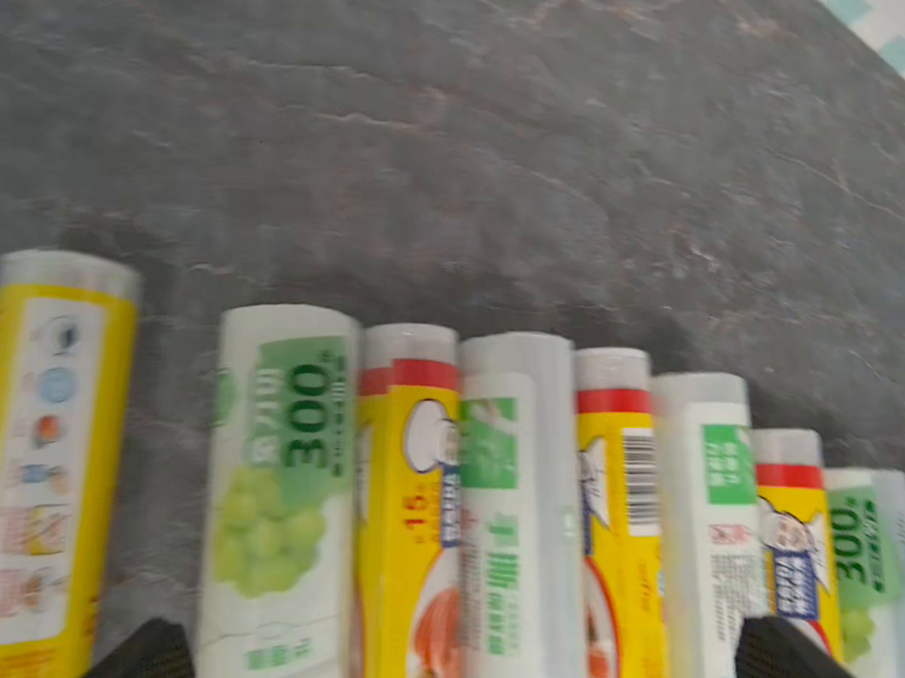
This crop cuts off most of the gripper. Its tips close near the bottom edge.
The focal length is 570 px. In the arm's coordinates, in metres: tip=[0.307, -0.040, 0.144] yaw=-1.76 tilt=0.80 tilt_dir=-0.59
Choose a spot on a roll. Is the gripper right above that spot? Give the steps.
Roll: at (524, 537)
Going straight down, the gripper lands at: (339, 578)
Gap right in the image ≈ 0.065 m
Gap up in the image ≈ 0.010 m
Image right, in the arm's axes = (cos(yaw), sin(yaw)) = (cos(-1.76), sin(-1.76)) = (-0.188, -0.982)
Image up, in the arm's axes = (-sin(yaw), cos(yaw)) = (0.982, -0.188)
Move = gap right × image right + gap up × image up = 0.065 × (-0.188, -0.982) + 0.010 × (0.982, -0.188) = (-0.002, -0.066) m
Goal = tip + move = (0.307, -0.040) + (-0.002, -0.066) = (0.305, -0.106) m
Distance to move = √((-0.002)² + (-0.066)²) = 0.066 m
Lined up (within 0.02 m)? 0.066 ≥ 0.02, so no
